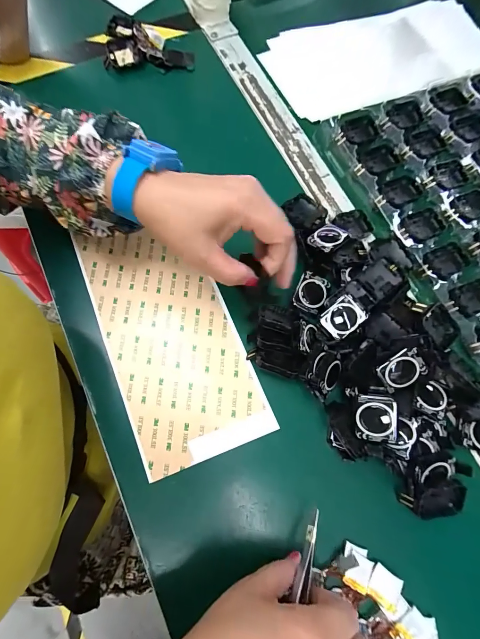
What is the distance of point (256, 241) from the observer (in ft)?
0.798

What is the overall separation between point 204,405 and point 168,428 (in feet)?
0.127

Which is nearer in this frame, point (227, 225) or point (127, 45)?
point (227, 225)

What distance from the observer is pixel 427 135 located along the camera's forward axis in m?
0.406

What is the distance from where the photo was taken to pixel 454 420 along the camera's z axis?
29.7 cm

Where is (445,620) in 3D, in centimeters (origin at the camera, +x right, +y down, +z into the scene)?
(16.1, 24.2, 24.6)

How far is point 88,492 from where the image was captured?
0.876ft

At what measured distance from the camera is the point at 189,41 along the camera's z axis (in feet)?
1.416

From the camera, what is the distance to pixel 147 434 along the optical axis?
259 millimetres

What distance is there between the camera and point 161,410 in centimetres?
26.8

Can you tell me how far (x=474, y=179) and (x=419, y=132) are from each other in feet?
0.272

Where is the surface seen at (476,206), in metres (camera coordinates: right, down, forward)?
(0.255, -0.121, 0.380)

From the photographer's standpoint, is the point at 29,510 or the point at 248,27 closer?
the point at 29,510

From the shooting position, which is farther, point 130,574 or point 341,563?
point 130,574

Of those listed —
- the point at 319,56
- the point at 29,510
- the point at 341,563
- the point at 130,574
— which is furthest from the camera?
the point at 319,56

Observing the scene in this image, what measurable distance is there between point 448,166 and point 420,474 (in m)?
0.340

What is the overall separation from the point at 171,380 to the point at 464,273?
1.049 ft

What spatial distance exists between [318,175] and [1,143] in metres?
0.314

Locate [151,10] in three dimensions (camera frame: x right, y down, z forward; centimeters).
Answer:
(-13.4, -44.0, 45.6)

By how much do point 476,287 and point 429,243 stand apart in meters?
0.064

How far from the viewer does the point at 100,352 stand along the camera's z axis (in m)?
0.290

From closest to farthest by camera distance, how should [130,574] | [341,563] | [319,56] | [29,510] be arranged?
[29,510]
[341,563]
[130,574]
[319,56]

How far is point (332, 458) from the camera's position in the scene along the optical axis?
0.278 m
